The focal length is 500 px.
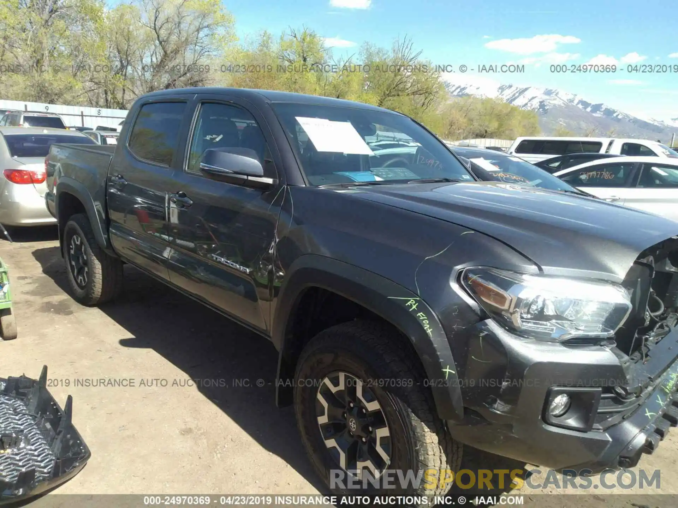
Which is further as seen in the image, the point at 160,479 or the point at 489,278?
the point at 160,479

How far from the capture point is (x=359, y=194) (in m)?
2.40

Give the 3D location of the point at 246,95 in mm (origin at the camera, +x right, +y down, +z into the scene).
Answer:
(-564, -972, 3045)

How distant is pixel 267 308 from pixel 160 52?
40320 millimetres

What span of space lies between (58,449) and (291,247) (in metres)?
1.57

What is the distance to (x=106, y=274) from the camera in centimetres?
450

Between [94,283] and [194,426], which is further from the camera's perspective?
[94,283]

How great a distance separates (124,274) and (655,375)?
5175 millimetres

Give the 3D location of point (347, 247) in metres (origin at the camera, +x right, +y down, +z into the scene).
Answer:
(0.04, -0.03, 2.18)

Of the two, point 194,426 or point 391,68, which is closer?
point 194,426

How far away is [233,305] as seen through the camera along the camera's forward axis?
9.63ft

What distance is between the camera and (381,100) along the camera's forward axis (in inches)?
1505

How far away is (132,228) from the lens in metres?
3.78

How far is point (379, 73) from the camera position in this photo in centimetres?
3794

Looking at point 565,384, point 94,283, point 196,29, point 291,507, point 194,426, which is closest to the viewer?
point 565,384

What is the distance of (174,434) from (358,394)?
135cm

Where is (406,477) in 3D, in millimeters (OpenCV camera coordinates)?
(278, 913, 2037)

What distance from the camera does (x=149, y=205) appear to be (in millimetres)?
3518

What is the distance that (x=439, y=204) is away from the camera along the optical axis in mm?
2268

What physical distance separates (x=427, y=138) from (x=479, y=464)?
2187mm

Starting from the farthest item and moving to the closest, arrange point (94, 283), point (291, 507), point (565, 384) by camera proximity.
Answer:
point (94, 283) > point (291, 507) > point (565, 384)

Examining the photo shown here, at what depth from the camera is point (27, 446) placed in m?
2.48

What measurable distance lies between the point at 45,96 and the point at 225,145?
38904mm
